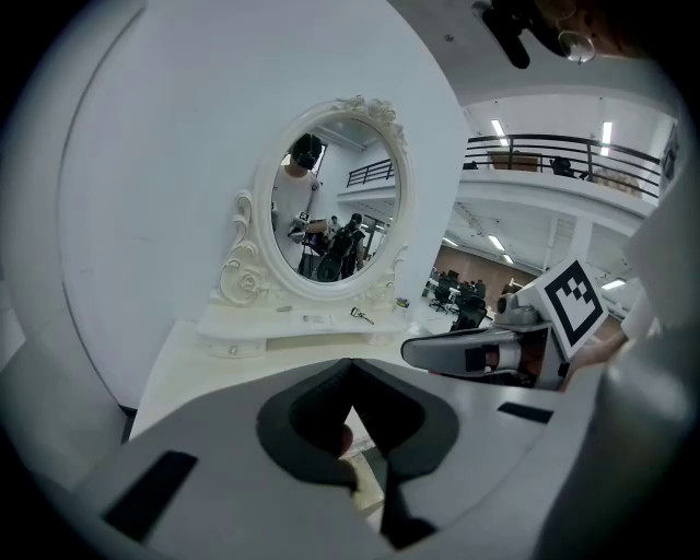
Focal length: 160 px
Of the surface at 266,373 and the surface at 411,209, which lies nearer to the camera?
the surface at 266,373
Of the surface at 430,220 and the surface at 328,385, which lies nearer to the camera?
the surface at 328,385
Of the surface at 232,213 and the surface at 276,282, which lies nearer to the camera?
the surface at 232,213
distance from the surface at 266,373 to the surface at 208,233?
around 41.3 centimetres
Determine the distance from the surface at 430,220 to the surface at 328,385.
around 82.1 centimetres
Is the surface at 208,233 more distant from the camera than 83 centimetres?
no
